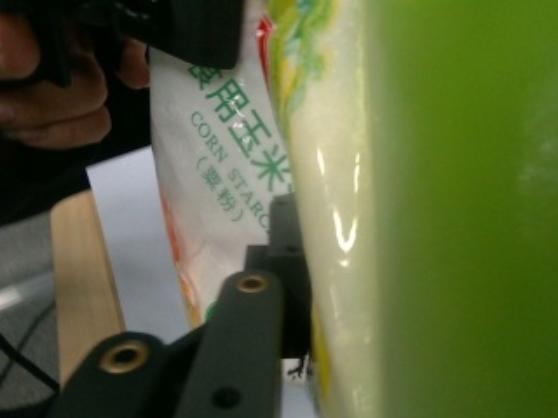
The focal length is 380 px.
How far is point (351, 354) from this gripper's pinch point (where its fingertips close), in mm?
56

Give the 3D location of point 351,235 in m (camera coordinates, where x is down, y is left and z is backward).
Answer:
(0.004, -0.011, -0.060)

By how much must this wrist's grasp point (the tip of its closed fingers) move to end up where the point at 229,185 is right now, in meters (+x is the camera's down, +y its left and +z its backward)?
(-0.014, 0.024, -0.008)

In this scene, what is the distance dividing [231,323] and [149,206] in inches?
15.08

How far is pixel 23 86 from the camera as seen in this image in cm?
15.1

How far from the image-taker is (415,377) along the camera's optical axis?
5.4 cm

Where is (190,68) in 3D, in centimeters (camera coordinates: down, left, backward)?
(-4.3, 2.7, -11.6)

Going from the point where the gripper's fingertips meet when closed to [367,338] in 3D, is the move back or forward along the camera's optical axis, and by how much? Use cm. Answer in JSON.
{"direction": "back", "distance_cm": 5.4}

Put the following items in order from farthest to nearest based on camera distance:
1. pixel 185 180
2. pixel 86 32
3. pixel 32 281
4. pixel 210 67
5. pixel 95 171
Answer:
pixel 32 281 > pixel 95 171 > pixel 86 32 > pixel 185 180 > pixel 210 67

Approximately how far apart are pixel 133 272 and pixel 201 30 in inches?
11.37

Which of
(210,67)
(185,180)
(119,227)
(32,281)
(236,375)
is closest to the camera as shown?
(236,375)

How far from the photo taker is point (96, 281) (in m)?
0.368

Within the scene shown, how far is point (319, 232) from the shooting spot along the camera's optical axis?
0.063 m

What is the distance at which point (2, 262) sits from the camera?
1393 millimetres

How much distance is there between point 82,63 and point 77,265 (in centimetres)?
29.1

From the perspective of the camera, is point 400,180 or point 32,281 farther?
point 32,281

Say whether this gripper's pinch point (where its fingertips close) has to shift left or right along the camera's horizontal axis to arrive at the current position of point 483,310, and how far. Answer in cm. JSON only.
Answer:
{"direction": "right", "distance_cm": 1.9}

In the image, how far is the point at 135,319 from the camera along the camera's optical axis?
0.301m

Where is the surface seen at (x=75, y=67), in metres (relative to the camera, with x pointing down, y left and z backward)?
(-0.059, 0.085, -0.157)

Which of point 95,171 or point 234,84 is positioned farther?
point 95,171

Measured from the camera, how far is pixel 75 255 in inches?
15.92

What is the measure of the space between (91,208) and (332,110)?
0.476m

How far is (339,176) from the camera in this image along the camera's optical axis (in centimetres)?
6.1

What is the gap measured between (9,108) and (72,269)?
0.281 meters

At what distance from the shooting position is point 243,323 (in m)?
0.064

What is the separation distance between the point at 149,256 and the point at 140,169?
171 millimetres

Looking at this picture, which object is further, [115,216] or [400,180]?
[115,216]
